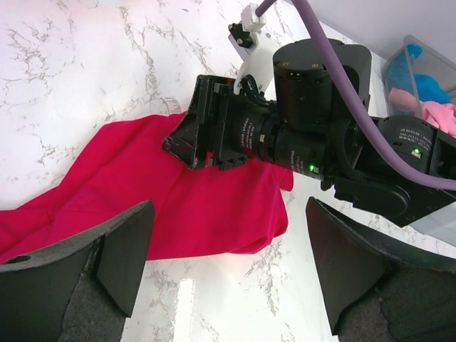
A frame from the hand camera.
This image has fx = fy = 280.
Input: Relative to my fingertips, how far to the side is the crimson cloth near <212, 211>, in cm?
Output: Just about 2.3 cm left.
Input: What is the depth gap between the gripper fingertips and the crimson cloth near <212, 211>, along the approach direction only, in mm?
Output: About 115 mm, forward only.
